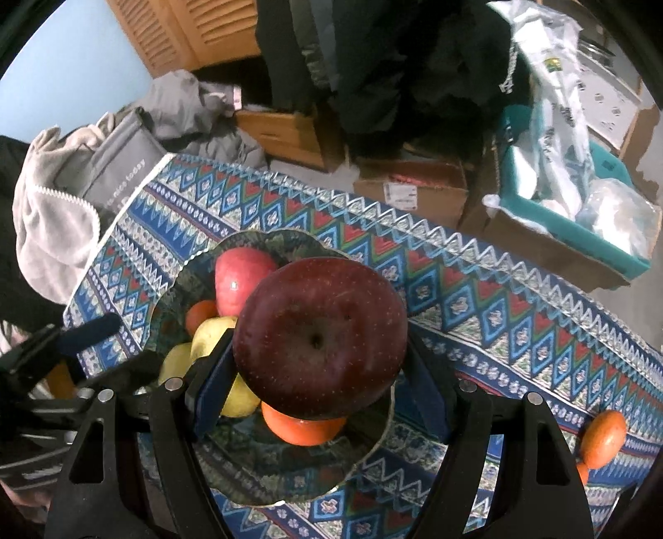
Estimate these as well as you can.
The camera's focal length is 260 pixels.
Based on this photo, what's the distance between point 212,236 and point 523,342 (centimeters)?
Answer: Around 36.1 centimeters.
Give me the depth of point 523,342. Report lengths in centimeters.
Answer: Around 16.4 centimeters.
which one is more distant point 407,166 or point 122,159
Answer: Point 407,166.
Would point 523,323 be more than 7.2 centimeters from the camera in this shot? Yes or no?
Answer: Yes.
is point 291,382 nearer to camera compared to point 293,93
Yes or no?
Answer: Yes.
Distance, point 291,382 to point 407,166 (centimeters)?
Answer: Around 64.8 centimeters.
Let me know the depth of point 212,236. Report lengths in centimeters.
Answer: Around 30.6 centimeters.
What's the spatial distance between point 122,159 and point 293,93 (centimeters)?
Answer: Around 37.7 centimeters.
